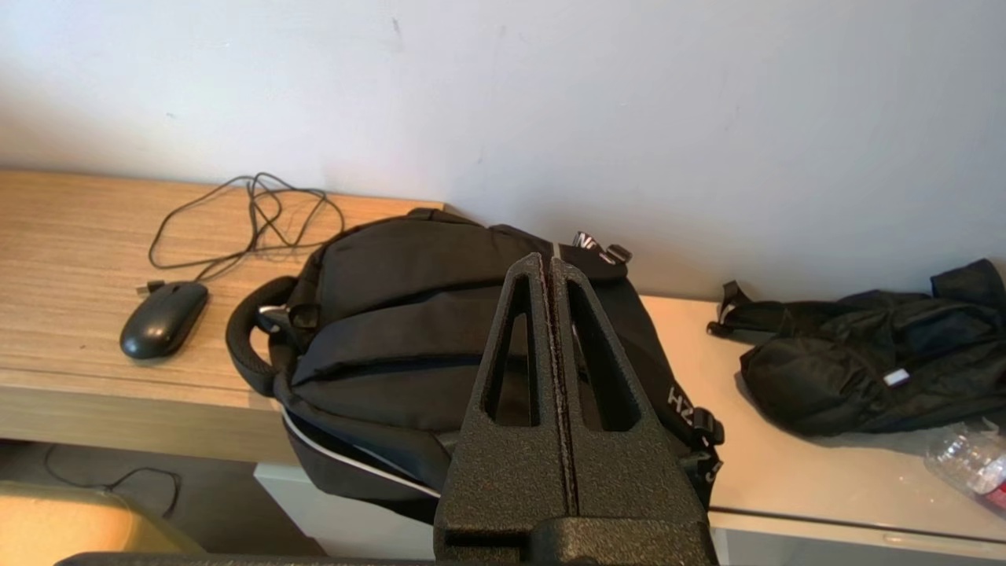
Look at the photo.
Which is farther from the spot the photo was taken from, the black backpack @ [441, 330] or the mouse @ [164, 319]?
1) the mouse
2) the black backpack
1)
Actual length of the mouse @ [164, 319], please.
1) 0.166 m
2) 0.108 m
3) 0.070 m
2)
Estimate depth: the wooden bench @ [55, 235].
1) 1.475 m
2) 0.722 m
2)
